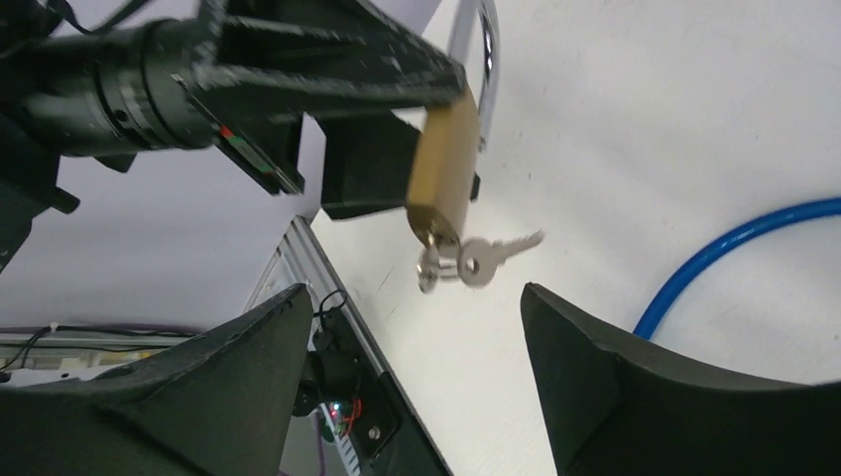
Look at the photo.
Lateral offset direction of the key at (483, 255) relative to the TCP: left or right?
Right

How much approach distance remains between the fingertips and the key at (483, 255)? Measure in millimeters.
5 mm

